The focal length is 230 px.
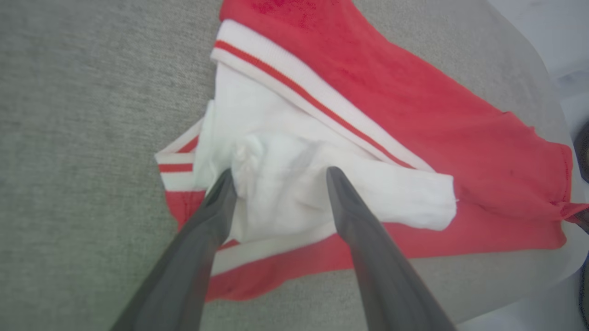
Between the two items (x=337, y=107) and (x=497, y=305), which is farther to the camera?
(x=497, y=305)

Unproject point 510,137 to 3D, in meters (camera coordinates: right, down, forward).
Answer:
(0.224, -0.020, 0.225)

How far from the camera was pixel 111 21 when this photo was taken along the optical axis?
99 mm

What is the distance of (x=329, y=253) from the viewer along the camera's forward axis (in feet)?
0.428

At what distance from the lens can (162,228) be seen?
9.8 centimetres

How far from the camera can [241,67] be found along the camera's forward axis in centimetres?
10.5

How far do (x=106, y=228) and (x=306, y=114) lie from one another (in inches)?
4.05

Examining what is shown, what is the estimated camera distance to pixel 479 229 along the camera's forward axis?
19.7cm

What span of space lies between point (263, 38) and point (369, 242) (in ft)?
0.333

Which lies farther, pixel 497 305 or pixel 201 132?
pixel 497 305

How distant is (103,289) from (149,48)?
0.106 m

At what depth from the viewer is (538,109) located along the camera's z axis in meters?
0.312

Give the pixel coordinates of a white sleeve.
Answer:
(294, 184)

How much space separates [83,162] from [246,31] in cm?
9.0

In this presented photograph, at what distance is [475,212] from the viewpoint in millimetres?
196

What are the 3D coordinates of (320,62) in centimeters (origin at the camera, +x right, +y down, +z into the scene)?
(1.5, -5.3, 12.8)

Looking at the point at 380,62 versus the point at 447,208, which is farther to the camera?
the point at 380,62

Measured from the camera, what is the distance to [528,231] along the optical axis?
235mm
